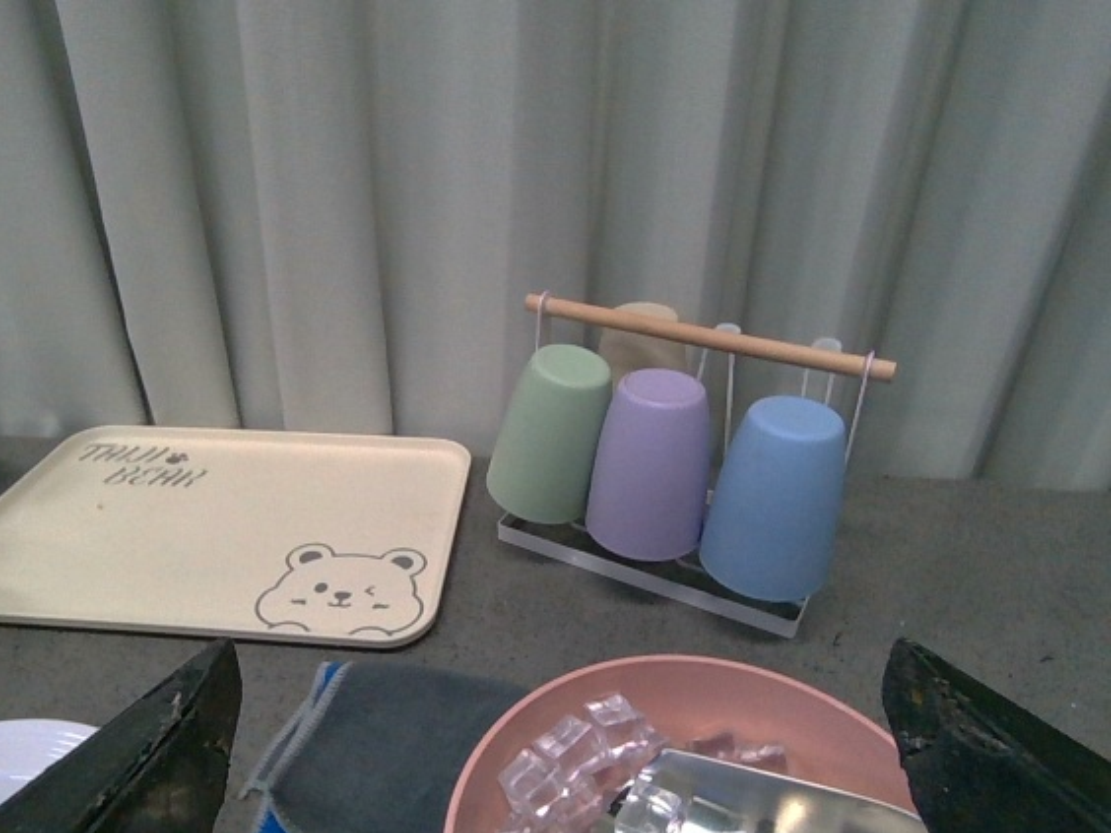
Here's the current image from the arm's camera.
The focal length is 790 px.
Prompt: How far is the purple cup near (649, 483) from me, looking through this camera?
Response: The depth is 479 millimetres.

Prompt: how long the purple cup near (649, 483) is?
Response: About 122 millimetres, I think.

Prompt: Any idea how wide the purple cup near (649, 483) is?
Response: I'd estimate 70 millimetres.

